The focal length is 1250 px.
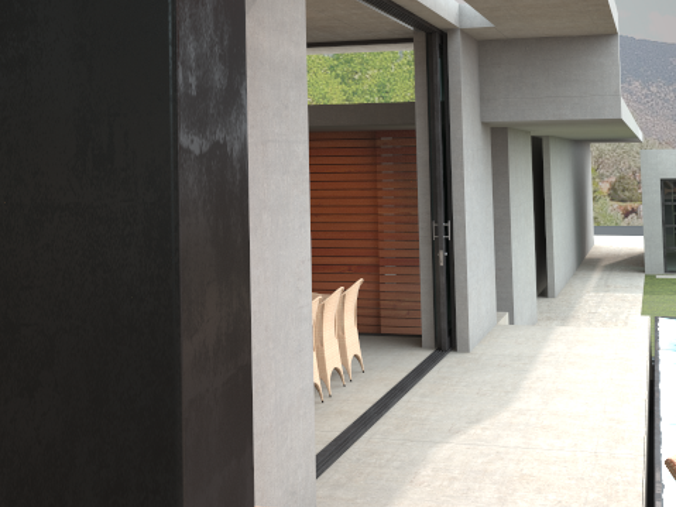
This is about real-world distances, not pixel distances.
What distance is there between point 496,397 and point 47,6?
10.2m

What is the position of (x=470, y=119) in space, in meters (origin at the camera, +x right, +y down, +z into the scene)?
(1.41, -1.43, 13.47)

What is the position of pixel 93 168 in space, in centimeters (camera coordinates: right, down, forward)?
(-13, -4, 66)

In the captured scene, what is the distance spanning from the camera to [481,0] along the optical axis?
10593 mm

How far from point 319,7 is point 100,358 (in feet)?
33.9

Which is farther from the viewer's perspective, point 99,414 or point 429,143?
point 429,143

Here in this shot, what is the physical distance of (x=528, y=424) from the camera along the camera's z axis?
962cm

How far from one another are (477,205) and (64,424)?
43.7 ft

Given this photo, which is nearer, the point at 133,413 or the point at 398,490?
the point at 133,413

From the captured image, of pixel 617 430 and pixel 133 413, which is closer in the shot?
pixel 133 413

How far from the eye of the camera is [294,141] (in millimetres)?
6740

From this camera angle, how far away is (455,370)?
39.2 feet

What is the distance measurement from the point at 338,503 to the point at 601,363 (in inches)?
220

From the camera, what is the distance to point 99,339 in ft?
2.18

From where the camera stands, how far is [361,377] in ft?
37.4

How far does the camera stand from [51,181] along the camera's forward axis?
66 cm

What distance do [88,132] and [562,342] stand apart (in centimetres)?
1337

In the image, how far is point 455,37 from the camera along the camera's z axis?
42.1 feet

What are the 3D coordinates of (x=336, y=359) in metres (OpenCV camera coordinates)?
(-0.02, 0.87, 10.78)

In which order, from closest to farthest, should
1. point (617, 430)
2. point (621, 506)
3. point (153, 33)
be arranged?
point (153, 33)
point (621, 506)
point (617, 430)

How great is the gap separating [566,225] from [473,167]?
564 inches

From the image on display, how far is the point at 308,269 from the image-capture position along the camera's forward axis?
7.02m

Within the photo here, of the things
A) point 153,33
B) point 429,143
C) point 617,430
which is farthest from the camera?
point 429,143
